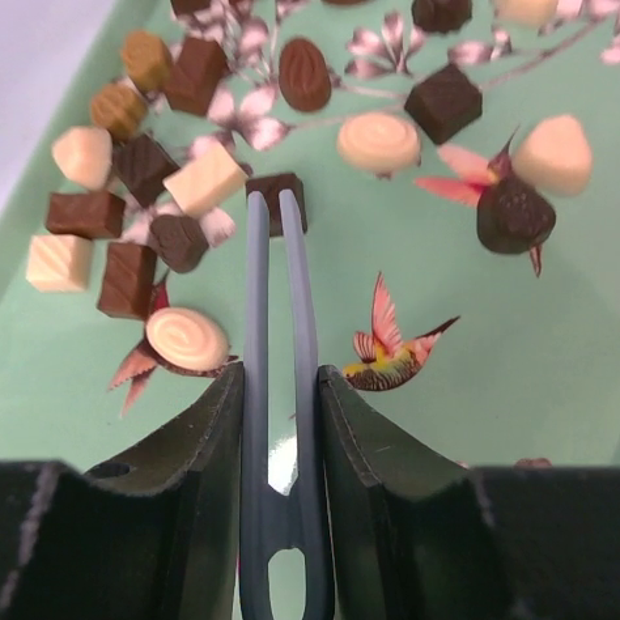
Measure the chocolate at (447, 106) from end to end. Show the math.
True size ≈ 2.8 cm
Edge pixels: (424, 80), (465, 126)
Apparent size = √((465 - 424)² + (126 - 80)²) = 62 px
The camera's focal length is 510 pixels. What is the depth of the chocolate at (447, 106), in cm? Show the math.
Distance = focal length × true size / apparent size = 510 × 2.8 / 62 = 23.0 cm
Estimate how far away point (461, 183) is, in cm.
23.1
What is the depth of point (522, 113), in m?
0.233
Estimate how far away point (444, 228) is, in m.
0.229
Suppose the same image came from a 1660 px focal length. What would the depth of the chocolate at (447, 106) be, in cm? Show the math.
Distance = focal length × true size / apparent size = 1660 × 2.8 / 62 = 75.0 cm
